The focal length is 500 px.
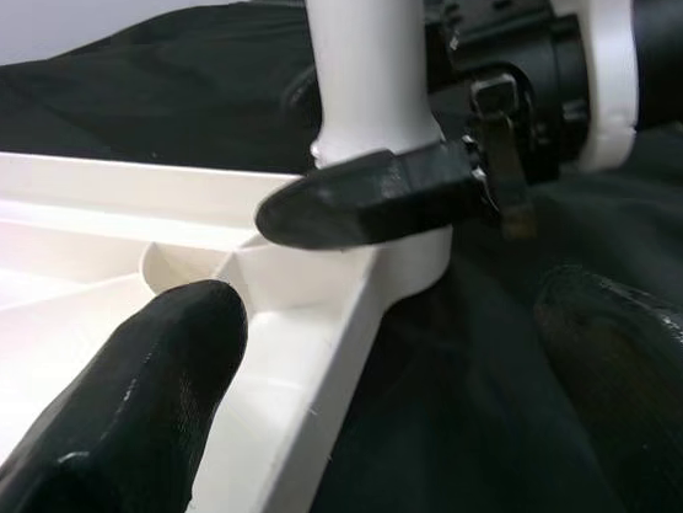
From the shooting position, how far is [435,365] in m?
0.201

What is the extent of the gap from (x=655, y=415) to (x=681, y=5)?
0.116 metres

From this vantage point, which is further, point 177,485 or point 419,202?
point 419,202

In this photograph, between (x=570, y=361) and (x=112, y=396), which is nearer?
(x=112, y=396)

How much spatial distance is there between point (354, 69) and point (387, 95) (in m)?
0.014

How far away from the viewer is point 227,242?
208mm

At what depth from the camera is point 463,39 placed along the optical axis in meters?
0.135

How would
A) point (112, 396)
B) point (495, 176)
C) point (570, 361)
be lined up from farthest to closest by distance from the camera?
point (495, 176)
point (570, 361)
point (112, 396)

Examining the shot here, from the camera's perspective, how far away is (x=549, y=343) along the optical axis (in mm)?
93

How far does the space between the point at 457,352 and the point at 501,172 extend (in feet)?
0.313

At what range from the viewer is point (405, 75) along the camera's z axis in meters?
0.167

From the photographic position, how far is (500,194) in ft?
0.431

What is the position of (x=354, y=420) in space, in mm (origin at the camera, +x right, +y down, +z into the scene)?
(5, 62, 188)

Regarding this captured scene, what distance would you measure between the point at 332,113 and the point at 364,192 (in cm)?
5.2

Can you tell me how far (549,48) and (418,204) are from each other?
5.3cm

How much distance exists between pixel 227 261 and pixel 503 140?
10.6 cm

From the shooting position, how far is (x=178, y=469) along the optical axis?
6.8 centimetres

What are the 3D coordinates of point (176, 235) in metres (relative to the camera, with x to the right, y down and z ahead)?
(-0.072, -0.009, 0.219)

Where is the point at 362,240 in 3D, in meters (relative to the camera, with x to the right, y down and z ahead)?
(0.006, -0.005, 0.148)

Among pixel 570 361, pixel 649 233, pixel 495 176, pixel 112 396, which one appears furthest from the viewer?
pixel 649 233

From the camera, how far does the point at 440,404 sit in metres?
0.187

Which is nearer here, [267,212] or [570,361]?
[570,361]

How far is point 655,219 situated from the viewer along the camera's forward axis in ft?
0.805
